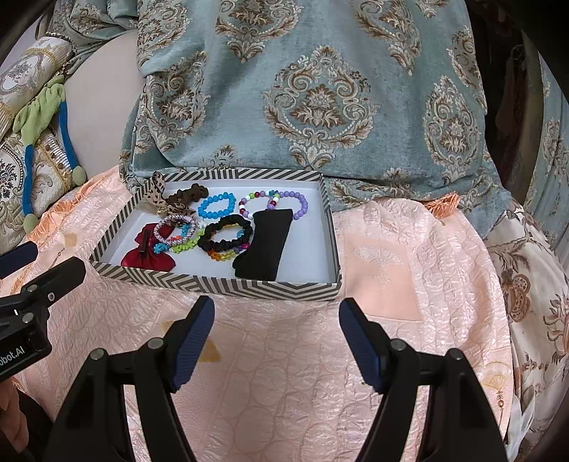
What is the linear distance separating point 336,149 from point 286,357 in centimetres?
35.2

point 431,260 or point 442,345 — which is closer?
point 442,345

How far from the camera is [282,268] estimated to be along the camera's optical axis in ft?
0.860

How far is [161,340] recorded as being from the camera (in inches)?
2.83

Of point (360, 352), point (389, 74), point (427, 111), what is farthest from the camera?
point (427, 111)

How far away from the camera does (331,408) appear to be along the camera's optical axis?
0.464 feet

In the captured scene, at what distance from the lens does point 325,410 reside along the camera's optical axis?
14.0 centimetres

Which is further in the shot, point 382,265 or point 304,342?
point 382,265

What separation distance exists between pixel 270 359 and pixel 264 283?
7.3cm

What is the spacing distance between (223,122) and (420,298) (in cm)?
45.9

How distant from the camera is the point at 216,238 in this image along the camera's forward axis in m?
0.297

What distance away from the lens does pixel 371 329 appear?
0.081 meters

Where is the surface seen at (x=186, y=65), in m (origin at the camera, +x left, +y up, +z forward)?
(0.195, 0.392, 0.331)

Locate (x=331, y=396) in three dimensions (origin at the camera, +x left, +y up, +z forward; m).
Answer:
(-0.049, -0.133, 0.151)

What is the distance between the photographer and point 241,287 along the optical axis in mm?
215

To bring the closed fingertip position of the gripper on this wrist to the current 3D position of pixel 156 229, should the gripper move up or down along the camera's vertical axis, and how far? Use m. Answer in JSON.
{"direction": "up", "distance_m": 0.056}

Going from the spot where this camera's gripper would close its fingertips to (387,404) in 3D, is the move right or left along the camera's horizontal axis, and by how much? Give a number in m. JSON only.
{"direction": "right", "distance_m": 0.032}

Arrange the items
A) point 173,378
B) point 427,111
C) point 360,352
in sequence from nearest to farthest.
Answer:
point 173,378 → point 360,352 → point 427,111

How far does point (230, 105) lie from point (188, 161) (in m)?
0.150

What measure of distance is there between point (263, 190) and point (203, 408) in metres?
0.338

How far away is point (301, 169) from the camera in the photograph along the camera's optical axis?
15.27 inches

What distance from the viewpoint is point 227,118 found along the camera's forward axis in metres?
0.383

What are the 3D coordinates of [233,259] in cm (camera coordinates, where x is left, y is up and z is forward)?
(5.2, -2.1, 27.0)

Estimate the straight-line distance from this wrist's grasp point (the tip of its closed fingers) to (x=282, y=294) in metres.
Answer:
0.092

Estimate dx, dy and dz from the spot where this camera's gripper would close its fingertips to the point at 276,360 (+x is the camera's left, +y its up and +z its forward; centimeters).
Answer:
(-0.1, -7.2, 5.1)

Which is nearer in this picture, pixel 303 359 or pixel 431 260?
pixel 303 359

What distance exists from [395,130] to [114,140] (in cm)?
75.1
